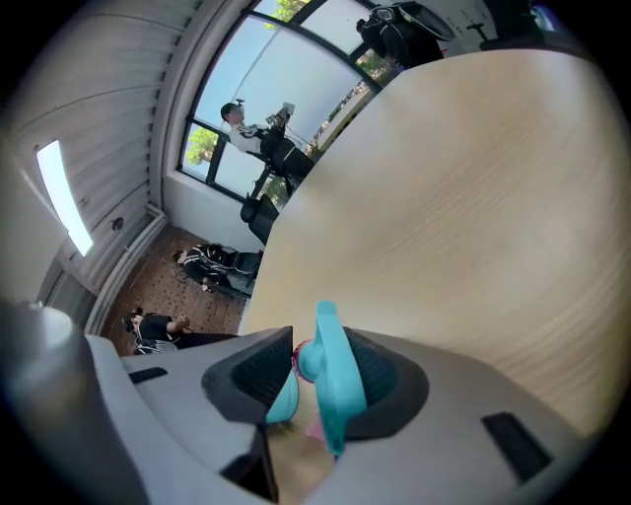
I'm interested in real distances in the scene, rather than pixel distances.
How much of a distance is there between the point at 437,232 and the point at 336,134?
4.153 ft

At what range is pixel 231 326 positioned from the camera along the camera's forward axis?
2.260 m

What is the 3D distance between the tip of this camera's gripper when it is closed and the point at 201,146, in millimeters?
2987

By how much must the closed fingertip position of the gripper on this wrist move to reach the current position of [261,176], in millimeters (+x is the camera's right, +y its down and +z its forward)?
(-843, -1350, 2039)

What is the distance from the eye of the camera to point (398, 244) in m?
0.153

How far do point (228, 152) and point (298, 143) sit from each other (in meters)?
1.092

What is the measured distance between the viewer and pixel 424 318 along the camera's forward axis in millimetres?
102

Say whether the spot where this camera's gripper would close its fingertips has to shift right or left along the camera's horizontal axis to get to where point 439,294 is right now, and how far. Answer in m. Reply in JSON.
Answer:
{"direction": "right", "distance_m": 0.109}

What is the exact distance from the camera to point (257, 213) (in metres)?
1.368

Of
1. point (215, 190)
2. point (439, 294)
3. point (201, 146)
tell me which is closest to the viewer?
point (439, 294)

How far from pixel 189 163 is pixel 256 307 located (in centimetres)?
296.2

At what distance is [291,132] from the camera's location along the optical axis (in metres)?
1.754

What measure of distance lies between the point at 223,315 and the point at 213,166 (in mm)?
2529

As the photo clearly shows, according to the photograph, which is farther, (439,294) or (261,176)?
(261,176)

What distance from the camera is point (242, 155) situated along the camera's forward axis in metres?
1.896

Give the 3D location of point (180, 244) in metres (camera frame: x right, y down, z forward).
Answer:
(-2.647, -0.255, 2.362)

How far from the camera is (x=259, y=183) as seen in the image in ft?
7.401

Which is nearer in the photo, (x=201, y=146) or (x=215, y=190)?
(x=201, y=146)

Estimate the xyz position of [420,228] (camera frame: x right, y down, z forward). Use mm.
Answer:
(111, -30, 137)

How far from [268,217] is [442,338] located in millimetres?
1424

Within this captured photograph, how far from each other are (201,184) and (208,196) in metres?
0.293

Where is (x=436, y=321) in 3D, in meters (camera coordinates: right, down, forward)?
(0.096, 0.050, 0.093)

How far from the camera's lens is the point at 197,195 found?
206.7cm

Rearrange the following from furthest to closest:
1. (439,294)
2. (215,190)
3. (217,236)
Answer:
(217,236) → (215,190) → (439,294)

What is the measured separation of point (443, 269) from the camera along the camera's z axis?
0.344ft

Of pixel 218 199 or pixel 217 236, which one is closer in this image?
pixel 218 199
